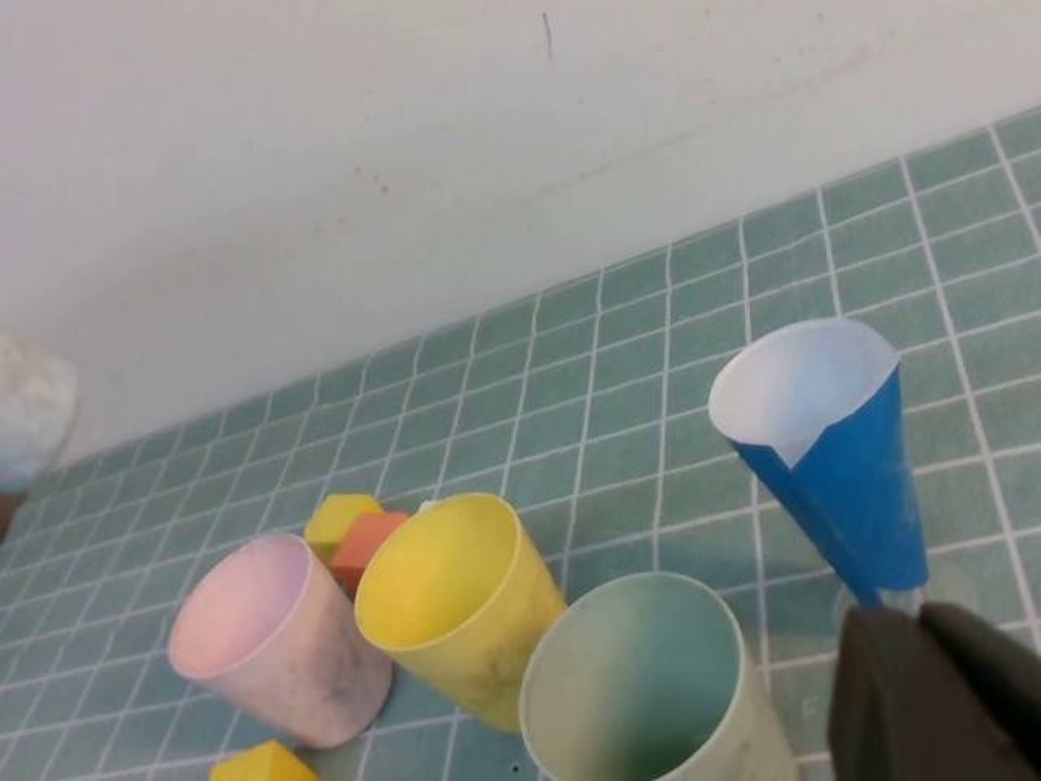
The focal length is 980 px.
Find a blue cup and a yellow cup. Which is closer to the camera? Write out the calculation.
Blue cup: at (804, 402), depth ≈ 31.5 cm
Yellow cup: at (461, 597), depth ≈ 44.3 cm
Depths: 31.5 < 44.3
Closer: blue cup
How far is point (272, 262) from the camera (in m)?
0.68
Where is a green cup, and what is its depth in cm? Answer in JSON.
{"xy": [641, 690], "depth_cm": 36.7}
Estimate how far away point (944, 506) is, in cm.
39.4
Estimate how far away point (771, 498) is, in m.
0.44
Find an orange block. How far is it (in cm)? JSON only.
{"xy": [370, 527], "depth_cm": 53.1}
